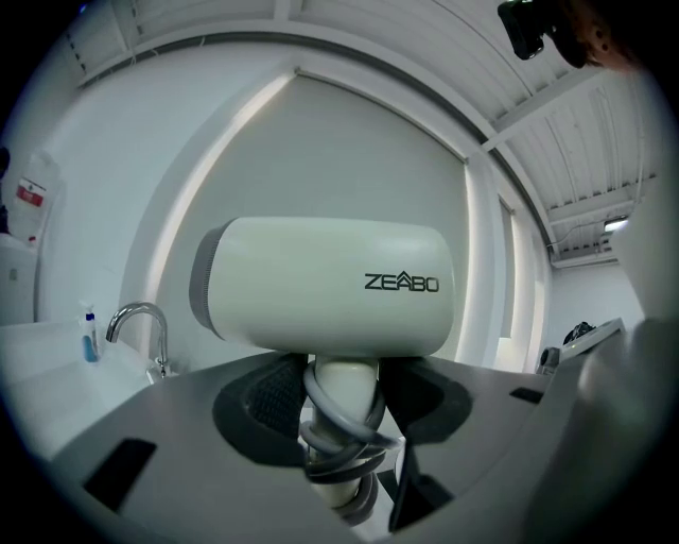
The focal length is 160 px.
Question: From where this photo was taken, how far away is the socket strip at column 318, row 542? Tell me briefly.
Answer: This photo doesn't show any socket strip.

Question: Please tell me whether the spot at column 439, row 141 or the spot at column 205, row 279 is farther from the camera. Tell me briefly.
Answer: That would be the spot at column 439, row 141.

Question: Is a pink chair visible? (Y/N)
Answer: N.

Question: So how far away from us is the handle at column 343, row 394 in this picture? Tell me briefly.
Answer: 6.9 cm from the camera.

